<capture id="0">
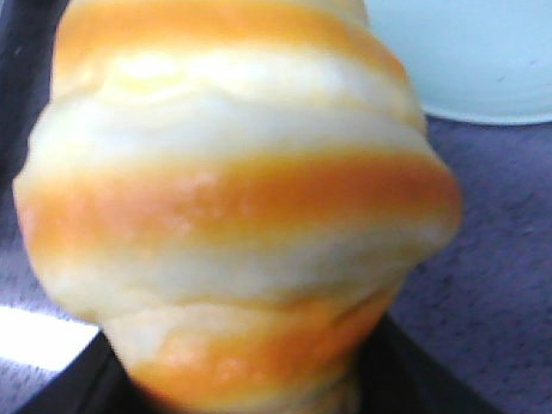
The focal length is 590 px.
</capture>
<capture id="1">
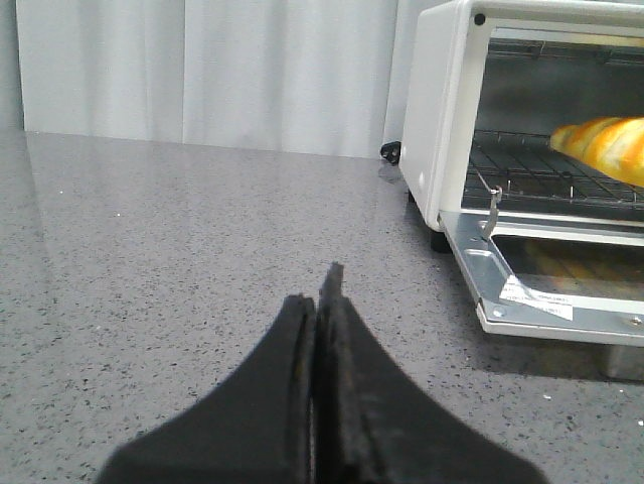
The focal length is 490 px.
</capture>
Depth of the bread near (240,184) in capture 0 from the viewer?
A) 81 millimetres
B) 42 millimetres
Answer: A
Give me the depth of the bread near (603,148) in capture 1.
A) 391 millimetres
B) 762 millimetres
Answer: A
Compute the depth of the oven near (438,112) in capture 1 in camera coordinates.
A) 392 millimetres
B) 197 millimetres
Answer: A
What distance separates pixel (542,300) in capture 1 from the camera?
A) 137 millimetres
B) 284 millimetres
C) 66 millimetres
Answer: B
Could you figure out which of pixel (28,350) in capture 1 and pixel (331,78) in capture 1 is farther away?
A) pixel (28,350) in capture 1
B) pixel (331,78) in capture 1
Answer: B
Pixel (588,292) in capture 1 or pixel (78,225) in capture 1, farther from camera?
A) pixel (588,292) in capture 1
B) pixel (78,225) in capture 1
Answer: B
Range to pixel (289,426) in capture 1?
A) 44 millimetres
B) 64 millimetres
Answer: B
